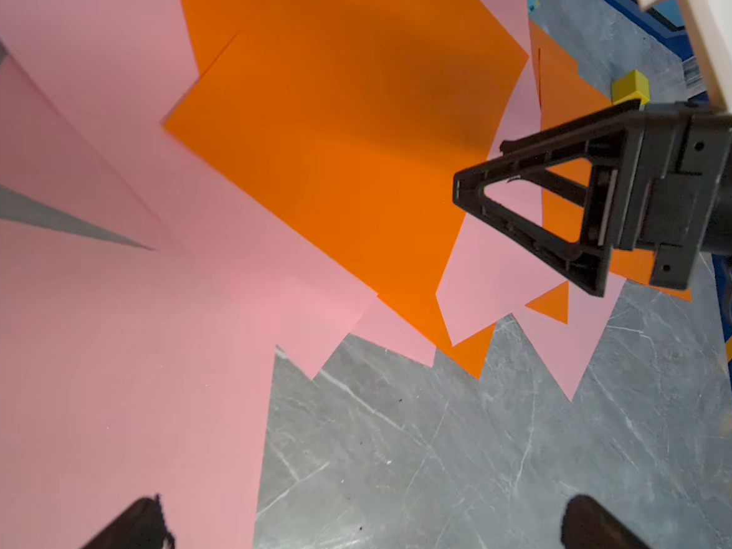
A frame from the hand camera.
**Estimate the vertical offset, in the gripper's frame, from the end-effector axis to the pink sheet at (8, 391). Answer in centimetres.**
down: 3.8 cm

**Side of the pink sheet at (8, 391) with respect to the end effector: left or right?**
left

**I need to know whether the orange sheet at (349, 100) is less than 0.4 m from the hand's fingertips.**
yes

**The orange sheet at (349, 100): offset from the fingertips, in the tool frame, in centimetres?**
left: 1.3 cm / up: 6.1 cm / forward: 27.1 cm

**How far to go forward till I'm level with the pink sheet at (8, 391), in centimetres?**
roughly 8.5 cm

